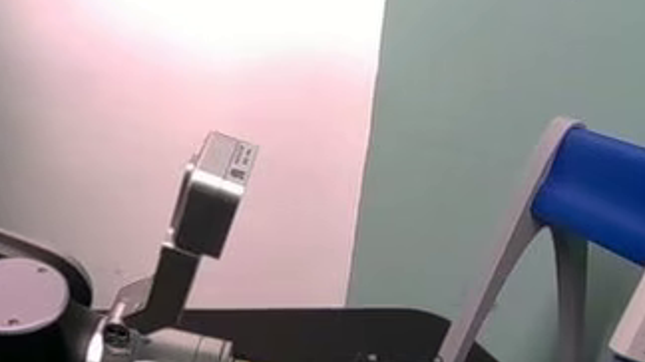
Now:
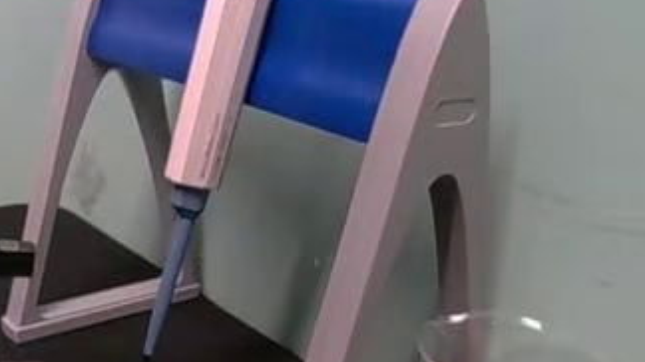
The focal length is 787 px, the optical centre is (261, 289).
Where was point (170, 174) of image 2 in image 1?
[614, 345]
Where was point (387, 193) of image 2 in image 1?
out of view
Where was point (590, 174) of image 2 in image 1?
out of view
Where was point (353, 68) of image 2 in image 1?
out of view
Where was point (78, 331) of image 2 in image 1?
out of view
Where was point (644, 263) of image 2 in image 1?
out of view
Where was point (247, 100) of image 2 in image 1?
out of view
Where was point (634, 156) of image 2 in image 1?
out of view
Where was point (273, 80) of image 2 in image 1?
out of view
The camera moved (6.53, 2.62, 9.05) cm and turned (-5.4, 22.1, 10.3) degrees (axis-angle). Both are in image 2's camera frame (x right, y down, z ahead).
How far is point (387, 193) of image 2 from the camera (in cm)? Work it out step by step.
Match in image 1: out of view, so can't triangulate
Depth ≈ 33.2 cm
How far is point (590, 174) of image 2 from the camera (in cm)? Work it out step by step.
Match in image 1: out of view, so can't triangulate
Depth ≈ 38.5 cm
